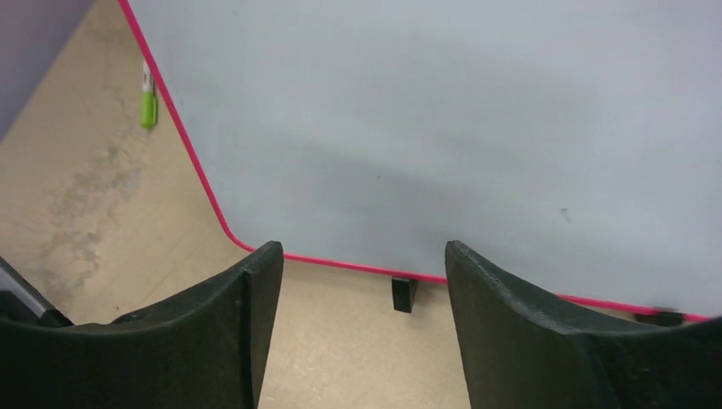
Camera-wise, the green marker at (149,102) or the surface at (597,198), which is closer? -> The surface at (597,198) is nearer the lens.
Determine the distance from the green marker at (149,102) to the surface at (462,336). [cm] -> 42.5 cm or so.
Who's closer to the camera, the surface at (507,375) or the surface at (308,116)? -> The nearer one is the surface at (507,375).
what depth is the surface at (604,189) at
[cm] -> Its depth is about 17.5 cm.
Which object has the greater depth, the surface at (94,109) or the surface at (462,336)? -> The more distant is the surface at (94,109).
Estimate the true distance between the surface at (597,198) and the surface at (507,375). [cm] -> Best guess: 13.3 cm.
